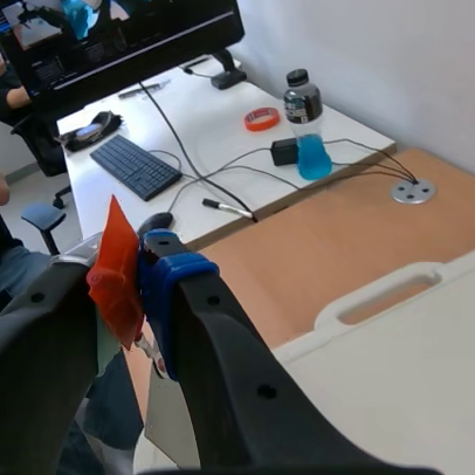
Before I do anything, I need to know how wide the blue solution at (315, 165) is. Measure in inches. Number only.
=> 2.4
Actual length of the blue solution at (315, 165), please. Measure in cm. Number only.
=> 9.3
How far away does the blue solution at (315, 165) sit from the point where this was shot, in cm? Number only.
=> 93.6
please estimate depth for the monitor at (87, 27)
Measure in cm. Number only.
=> 114.6
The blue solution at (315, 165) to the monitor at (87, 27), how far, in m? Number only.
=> 0.672
